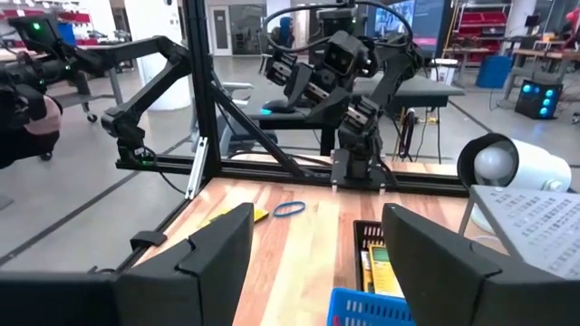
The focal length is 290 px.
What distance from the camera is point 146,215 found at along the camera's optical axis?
79.88 inches

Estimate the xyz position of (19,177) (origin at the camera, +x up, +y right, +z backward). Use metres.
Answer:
(-0.118, -2.323, -2.507)

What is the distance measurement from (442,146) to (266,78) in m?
3.18

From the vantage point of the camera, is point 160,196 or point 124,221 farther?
point 160,196

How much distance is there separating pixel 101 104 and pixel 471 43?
6327 millimetres

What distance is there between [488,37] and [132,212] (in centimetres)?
617.8

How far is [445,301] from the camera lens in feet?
0.23

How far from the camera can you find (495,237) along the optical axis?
529 millimetres

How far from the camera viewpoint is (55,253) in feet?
5.51

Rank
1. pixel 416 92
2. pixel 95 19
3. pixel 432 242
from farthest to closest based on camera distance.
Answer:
1. pixel 95 19
2. pixel 416 92
3. pixel 432 242

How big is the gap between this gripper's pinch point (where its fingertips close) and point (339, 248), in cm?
42.4

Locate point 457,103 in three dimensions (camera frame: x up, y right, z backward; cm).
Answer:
(98.9, 273.1, -477.5)

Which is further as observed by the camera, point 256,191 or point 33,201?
point 33,201

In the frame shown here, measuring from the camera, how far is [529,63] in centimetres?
478.8

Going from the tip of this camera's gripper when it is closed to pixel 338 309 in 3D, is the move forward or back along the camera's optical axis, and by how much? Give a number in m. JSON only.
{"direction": "forward", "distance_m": 0.247}

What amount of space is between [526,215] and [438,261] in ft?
1.14

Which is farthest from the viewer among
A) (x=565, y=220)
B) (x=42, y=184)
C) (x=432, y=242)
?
(x=42, y=184)

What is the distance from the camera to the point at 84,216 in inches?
78.91

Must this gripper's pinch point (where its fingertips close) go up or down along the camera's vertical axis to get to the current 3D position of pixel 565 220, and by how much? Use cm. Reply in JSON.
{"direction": "down", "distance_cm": 4.3}

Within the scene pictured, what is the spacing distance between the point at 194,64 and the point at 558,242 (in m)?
0.66

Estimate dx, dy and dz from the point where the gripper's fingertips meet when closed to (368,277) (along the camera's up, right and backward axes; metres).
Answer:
(-0.147, 0.104, -0.319)

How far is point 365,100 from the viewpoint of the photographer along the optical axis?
442mm

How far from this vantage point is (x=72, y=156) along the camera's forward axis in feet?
9.61

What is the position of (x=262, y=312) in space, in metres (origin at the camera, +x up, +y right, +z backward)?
(-0.199, -0.037, -0.393)

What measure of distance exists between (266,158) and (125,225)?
1.54 meters

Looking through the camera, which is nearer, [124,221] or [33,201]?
[124,221]

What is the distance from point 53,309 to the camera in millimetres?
35
